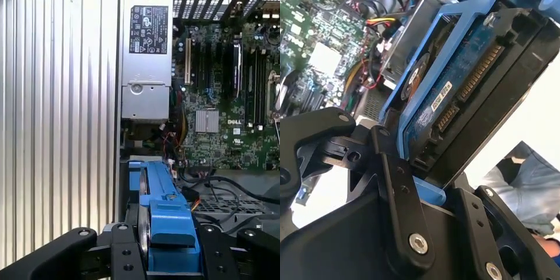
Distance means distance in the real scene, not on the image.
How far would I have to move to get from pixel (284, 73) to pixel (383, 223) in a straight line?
17.3 inches

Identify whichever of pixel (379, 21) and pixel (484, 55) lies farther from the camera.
pixel (379, 21)

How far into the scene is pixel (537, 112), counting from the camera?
20.8 inches

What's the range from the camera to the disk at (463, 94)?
3.8 inches

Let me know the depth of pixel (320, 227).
2.5 inches

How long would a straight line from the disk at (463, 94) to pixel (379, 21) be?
7.1 inches

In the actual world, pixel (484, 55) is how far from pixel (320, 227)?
3.3 inches

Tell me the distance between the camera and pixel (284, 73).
16.1 inches

